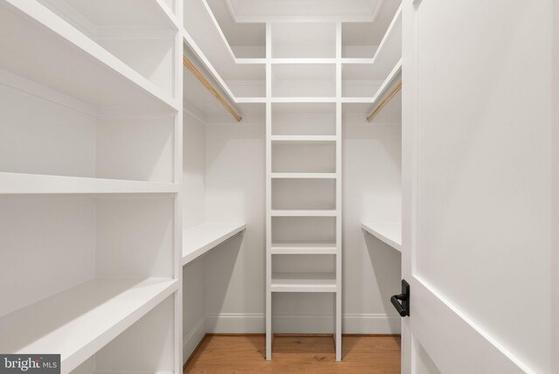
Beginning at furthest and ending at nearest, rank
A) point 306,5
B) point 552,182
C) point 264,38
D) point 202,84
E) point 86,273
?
point 264,38, point 306,5, point 202,84, point 86,273, point 552,182

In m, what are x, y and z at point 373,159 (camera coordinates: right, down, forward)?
(0.73, -0.21, 2.36)

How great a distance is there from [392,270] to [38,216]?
223cm

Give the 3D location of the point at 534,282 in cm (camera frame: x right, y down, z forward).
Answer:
(33, 12, 40)

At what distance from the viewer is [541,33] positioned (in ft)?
1.27

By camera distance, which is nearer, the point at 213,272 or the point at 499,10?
the point at 499,10

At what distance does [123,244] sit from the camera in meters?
1.02

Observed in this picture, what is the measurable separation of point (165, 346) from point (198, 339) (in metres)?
1.31

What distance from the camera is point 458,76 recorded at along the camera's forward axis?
58 centimetres

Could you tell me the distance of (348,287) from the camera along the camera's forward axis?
92.8 inches

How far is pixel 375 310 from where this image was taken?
2.35 m

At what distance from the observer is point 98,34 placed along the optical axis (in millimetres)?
1007

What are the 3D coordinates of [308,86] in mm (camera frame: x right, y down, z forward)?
(227, -781, 2350)

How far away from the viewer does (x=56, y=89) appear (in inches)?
33.7

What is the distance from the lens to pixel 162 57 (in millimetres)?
1028

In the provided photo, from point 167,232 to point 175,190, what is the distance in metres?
0.15

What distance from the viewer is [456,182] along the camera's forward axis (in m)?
0.59

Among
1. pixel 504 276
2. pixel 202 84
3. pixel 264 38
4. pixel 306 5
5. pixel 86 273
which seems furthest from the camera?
pixel 264 38

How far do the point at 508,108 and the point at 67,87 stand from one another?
101cm

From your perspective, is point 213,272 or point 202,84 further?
point 213,272

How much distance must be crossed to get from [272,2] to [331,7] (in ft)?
1.23

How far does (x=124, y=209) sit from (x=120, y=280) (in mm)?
235
